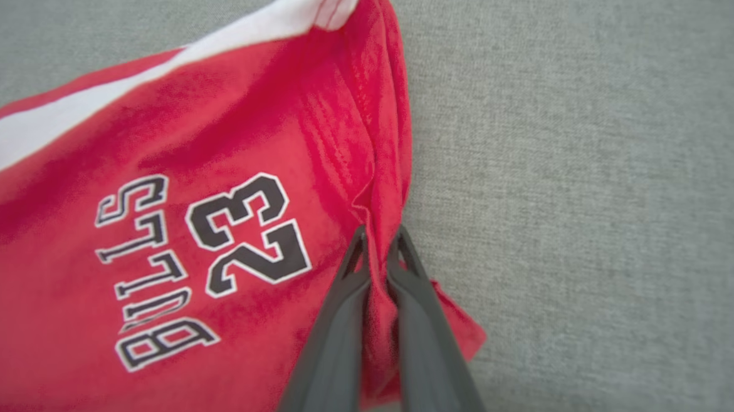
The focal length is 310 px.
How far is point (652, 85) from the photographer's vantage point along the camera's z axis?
11.5cm

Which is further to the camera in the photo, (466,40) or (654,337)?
(466,40)

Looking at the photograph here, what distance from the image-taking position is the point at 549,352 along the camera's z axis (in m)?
0.09

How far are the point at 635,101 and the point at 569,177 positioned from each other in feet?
0.14

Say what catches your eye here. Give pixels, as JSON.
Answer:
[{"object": "leg hem", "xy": [399, 139]}]

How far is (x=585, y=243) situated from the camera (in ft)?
0.32

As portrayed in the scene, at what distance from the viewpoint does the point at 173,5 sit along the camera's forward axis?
163 millimetres

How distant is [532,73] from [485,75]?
0.02 metres

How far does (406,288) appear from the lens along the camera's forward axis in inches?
2.91

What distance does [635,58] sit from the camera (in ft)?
0.39

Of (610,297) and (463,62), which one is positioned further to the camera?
(463,62)

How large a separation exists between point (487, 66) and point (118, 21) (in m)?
0.20

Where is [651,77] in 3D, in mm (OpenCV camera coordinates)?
(111, -50, 116)

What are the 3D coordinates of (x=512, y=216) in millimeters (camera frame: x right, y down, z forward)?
(49, 4, 103)

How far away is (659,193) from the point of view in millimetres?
101

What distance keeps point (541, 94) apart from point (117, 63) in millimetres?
197

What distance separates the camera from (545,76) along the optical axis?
0.12 metres

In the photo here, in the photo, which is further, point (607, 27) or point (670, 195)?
point (607, 27)
